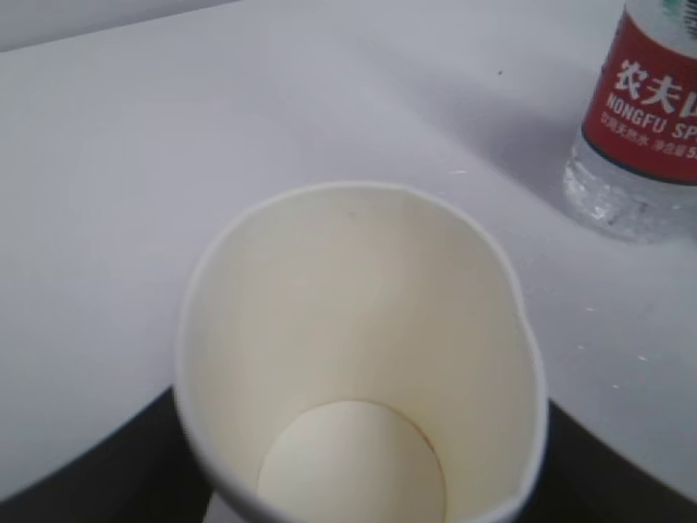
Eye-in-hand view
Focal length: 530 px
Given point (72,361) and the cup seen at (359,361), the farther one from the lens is point (72,361).
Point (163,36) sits three hundred eighty-two millimetres from the camera.
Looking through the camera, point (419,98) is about three hundred twenty-three millimetres away.
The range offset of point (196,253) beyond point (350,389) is fifty-nine millimetres.
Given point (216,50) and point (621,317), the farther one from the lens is point (216,50).
